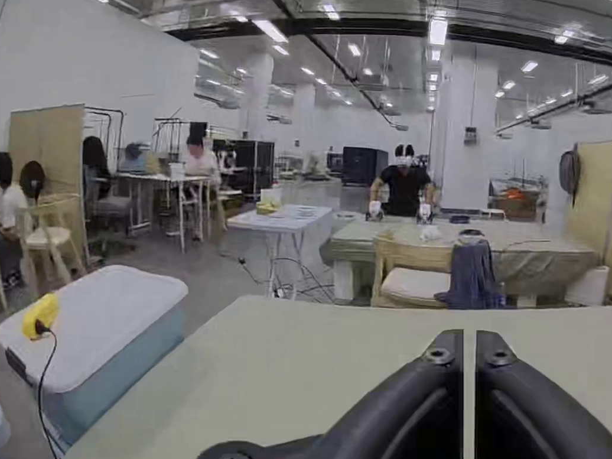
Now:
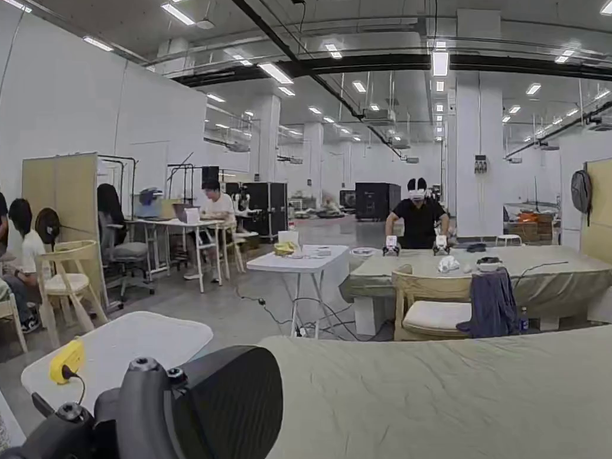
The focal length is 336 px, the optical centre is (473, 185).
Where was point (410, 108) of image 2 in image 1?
[404, 76]
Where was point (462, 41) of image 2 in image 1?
[462, 11]
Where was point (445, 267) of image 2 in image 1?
[426, 236]
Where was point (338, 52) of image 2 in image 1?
[335, 13]
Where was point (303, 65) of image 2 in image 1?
[299, 24]
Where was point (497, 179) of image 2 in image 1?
[485, 153]
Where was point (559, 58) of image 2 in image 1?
[559, 37]
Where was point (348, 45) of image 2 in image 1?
[346, 6]
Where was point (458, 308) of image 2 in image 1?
[437, 278]
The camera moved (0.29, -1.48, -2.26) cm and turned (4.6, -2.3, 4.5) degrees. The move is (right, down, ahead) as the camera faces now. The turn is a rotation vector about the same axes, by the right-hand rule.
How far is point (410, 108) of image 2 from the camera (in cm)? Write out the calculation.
Match in image 1: (404, 76)
Lens distortion: small
Without the rotation = (404, 76) rotated by (-4.6, 2.3, -4.5) degrees = (412, 111)
Shift in y = 111 − 108 = 3 px, too small to triangulate
Depth by eye ≈ 860.4 cm
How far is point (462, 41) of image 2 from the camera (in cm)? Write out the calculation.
Match in image 1: (462, 11)
Lens distortion: too large to triangulate
Depth by eye ≈ 707.9 cm
